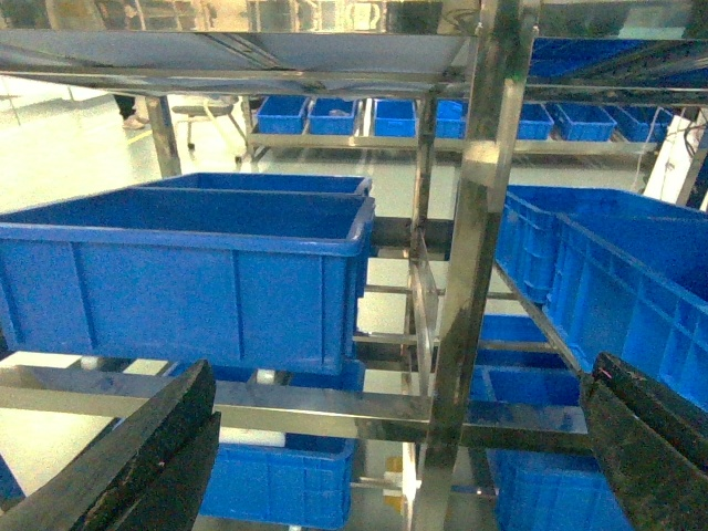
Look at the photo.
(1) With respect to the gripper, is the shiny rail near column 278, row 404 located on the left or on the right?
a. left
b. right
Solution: a
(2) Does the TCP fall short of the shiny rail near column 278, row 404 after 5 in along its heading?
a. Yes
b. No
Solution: a
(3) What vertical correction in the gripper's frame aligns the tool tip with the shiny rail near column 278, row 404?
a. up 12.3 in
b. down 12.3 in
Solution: b
